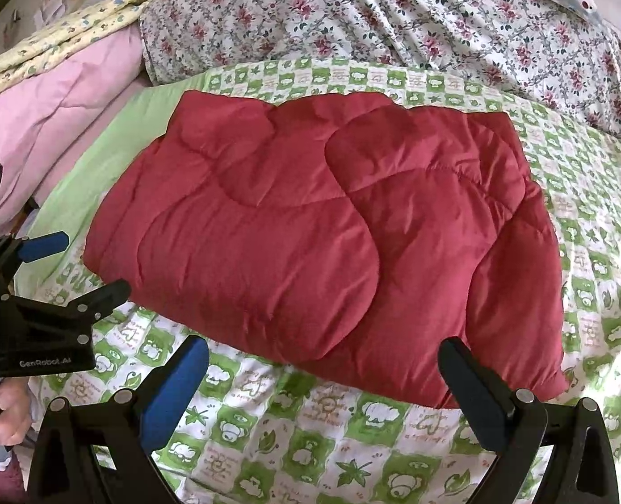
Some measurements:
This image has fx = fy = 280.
**How much farther from the viewer is the spot at pixel <219, 361> than the spot at pixel <328, 297> in centimeters? Return JSON.**
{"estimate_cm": 7.4}

**For this image, determine the depth of the spot at pixel <183, 103>. Give it in centimeters. Return JSON.**
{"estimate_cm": 31.3}

**Compare the depth of the spot at pixel <197, 175> and the spot at pixel <524, 225>. Which is farther? Return JSON.**
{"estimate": "spot at pixel <197, 175>"}

